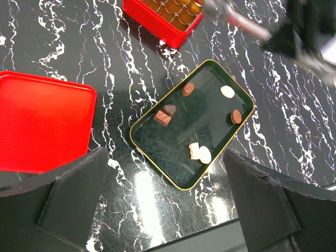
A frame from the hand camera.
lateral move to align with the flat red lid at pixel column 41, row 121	left 244 mm
